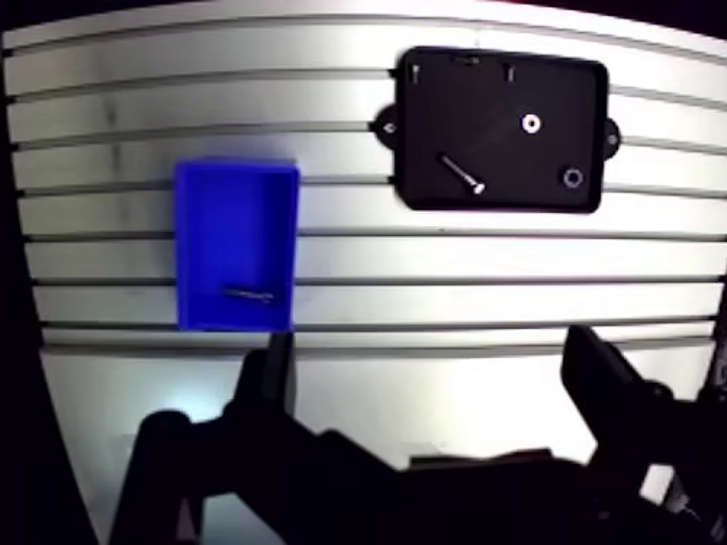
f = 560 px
Prompt: Find the distance between the dark bolt at 253,294 and the camera.
Response: I'd estimate 53.5 centimeters.

Prompt: The white washer at 530,122 — depth?
Response: I'd say 49.5 centimeters.

Prompt: The slotted table at 447,261 — depth?
Response: The depth is 54.2 centimeters.

Prompt: Please report the distance between the lens and the blue bin at 238,218.
Response: Around 51.6 centimeters.

